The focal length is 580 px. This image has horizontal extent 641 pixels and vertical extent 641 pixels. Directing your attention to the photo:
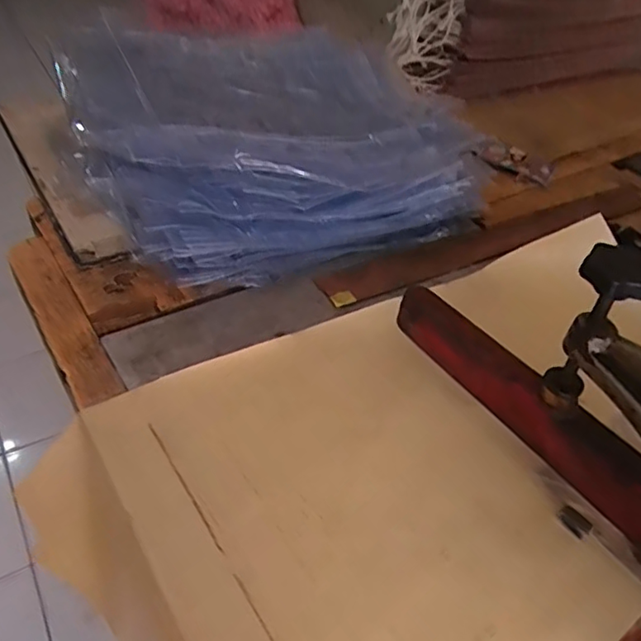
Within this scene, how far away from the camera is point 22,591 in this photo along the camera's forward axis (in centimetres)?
124.8

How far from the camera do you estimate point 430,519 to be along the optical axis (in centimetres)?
35.8

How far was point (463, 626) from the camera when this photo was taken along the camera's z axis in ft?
1.006

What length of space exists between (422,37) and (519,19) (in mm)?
163

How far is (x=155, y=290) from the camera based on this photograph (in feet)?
1.658

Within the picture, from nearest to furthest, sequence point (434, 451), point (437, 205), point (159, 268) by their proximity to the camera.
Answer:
point (434, 451)
point (159, 268)
point (437, 205)

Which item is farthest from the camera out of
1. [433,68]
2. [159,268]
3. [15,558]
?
[15,558]

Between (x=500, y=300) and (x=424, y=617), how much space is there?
310 mm

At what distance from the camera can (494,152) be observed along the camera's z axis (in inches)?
30.05

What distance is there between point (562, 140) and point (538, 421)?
62.3cm

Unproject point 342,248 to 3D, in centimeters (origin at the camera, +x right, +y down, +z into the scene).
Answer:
(2.1, -6.8, 54.4)

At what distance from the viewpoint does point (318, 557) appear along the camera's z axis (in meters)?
0.334

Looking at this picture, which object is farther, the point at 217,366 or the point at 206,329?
the point at 206,329

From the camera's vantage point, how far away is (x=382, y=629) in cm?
30.6

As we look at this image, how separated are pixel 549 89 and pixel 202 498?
95.6 cm

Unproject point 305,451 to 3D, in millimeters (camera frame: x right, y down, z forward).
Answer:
(-10, 87, 384)

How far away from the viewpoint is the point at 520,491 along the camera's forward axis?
378mm

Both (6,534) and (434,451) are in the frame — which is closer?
(434,451)

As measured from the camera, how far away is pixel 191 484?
1.157ft

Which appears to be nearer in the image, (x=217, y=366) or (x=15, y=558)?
(x=217, y=366)

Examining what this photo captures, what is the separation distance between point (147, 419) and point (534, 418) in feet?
0.813

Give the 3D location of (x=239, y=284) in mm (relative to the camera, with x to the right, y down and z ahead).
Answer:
(-71, -31, 507)

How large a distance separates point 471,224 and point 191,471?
1.382 feet
